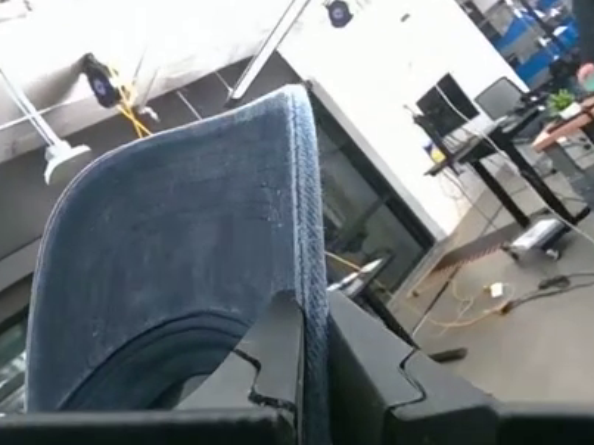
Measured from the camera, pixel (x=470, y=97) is 3.6m away.
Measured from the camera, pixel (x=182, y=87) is 4.9m away.
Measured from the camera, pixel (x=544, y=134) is 2.8m away.
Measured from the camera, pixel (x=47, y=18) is 2.8m away.
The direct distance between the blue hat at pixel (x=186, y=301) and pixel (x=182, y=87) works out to 5.1m.
